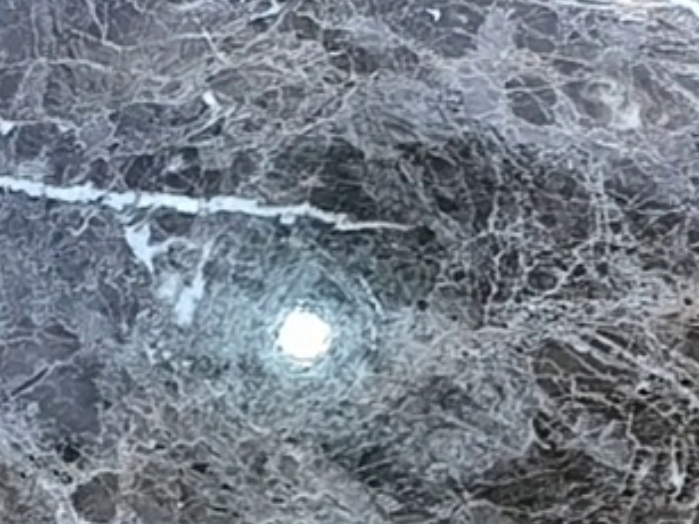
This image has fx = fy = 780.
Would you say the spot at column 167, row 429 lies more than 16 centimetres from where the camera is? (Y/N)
Y

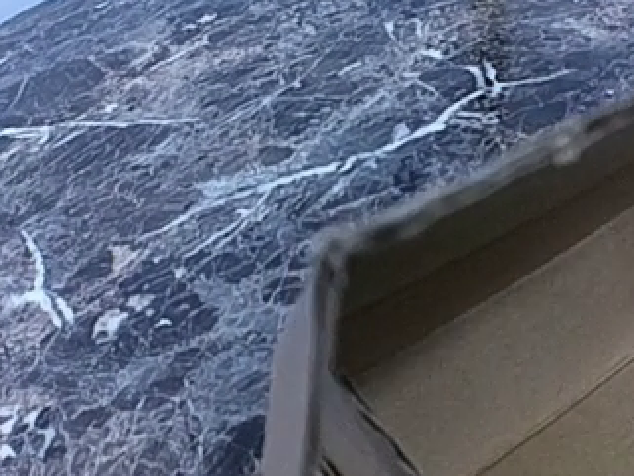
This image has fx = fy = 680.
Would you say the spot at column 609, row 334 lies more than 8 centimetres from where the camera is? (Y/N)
Y

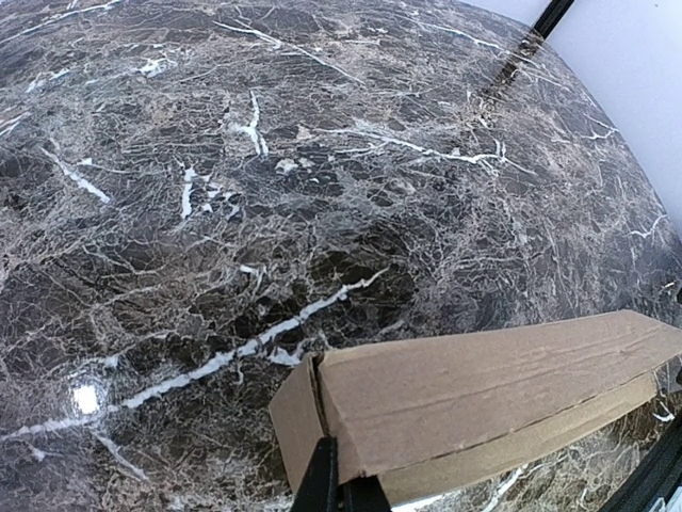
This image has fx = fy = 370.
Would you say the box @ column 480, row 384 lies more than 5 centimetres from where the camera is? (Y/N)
Y

